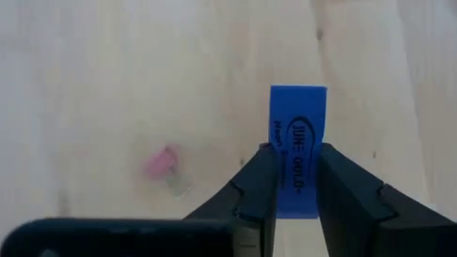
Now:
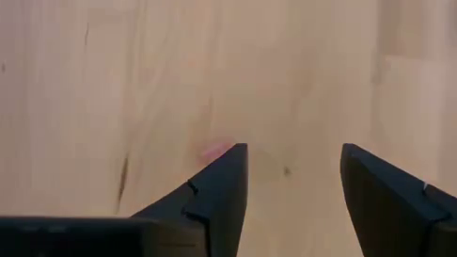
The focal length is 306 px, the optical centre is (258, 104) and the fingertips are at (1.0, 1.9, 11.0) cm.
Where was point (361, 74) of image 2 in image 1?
[302, 33]
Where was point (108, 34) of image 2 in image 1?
out of view
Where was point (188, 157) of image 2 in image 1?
[132, 173]
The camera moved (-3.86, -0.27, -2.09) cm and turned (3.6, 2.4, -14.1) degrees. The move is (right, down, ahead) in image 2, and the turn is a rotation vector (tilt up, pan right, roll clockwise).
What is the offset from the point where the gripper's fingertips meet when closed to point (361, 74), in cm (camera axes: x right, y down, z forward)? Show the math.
In image 1: (302, 33)
Lens distortion: small
Without the rotation = (302, 33) rotated by (-3.6, -2.4, 14.1) degrees = (302, 64)
Parallax in x = 302 - 361 = -59 px
Pixels from centre = 302 - 258 = 44 px
Depth = (focal length * move right - pixels from centre * move ahead) / parallax = (306 * (-3.86) - 44 * (-2.09)) / (-59) = (-1181.16 - (-91.96)) / (-59) = -1089.2 / (-59) = 18.5 cm
Right of the camera = (x - centre x) * depth / focal length = (361 - 258) * 18.5 / 306 = 6.2 cm
Down from the camera = (y - centre y) * depth / focal length = (74 - 104) * 18.5 / 306 = -1.8 cm
Offset = (right, down, depth) - fingertips = (6.2, -1.8, 18.5) - (1.0, 1.9, 11.0) = (5.2, -3.7, 7.5) cm
Between the fingers? no
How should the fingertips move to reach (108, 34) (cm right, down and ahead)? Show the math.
In image 1: out of view, so can't triangulate
Depth by eye ~ 16.1 cm
Right of the camera = (x - centre x) * depth / focal length = (108 - 258) * 16.1 / 306 = -7.9 cm
Down from the camera = (y - centre y) * depth / focal length = (34 - 104) * 16.1 / 306 = -3.7 cm
Offset = (right, down, depth) - fingertips = (-7.9, -3.7, 16.1) - (1.0, 1.9, 11.0) = (-8.9, -5.6, 5.1) cm
Between the fingers? no
